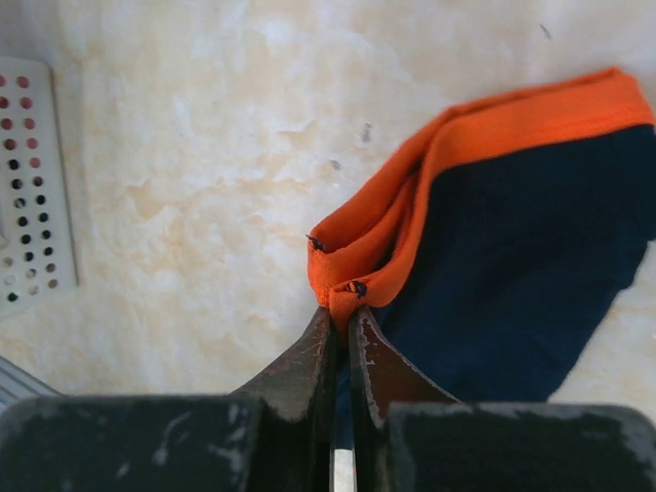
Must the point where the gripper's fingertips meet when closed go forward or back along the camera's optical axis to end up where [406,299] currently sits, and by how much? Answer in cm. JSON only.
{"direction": "forward", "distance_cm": 6.1}

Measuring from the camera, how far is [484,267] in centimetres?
19.2

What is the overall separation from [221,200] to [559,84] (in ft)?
0.672

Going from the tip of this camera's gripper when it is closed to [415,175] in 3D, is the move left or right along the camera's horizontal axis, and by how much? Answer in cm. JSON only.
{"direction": "right", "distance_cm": 2.8}

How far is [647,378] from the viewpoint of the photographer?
183 mm

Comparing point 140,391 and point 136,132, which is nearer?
point 136,132

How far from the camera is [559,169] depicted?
0.171m

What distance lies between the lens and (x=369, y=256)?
0.146m

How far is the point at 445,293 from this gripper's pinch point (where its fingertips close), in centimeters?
7.2

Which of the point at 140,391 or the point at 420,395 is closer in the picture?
the point at 420,395

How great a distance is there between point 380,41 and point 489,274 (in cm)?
12.1

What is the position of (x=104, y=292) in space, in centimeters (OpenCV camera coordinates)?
(-19.3, 4.0, 39.6)

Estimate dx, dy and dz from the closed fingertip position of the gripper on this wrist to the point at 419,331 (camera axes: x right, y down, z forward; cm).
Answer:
(3.8, 2.0, 6.3)

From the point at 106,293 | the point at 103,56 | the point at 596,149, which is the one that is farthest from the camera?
the point at 106,293

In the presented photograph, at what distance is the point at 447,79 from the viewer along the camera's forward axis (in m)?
0.199

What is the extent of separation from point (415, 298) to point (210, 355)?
193 mm

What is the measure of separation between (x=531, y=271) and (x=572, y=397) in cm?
7.1

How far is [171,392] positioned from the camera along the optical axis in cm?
37.9

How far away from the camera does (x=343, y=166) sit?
0.239 m

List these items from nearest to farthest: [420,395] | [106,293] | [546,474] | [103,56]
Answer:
[546,474] → [420,395] → [103,56] → [106,293]

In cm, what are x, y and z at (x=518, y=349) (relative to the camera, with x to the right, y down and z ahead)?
(8.6, 4.6, 19.3)

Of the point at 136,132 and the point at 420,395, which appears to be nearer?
the point at 420,395

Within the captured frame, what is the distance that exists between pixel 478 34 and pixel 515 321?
12.6 cm

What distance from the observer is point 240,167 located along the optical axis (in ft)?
0.912

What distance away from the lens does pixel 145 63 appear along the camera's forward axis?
29.9 cm

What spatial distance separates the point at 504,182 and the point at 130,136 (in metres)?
0.263

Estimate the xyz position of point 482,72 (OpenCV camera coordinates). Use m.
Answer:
(0.068, -0.076, 0.190)
